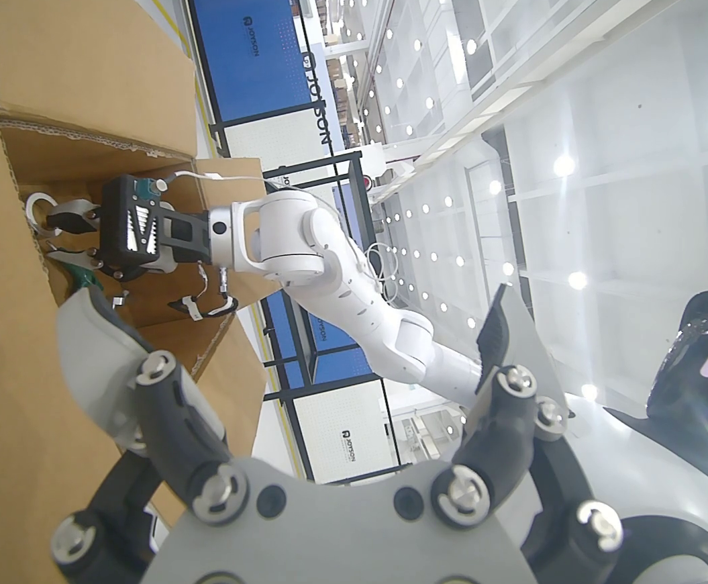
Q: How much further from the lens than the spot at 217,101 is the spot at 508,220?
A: approx. 2.13 m
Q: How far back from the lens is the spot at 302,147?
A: approx. 2.97 m
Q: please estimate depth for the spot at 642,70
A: approx. 3.16 m
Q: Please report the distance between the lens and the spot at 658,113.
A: approx. 3.18 m
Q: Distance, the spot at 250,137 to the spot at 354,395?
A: approx. 2.69 m
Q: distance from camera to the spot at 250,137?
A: approx. 2.95 m
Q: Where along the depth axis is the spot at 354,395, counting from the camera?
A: approx. 3.21 m
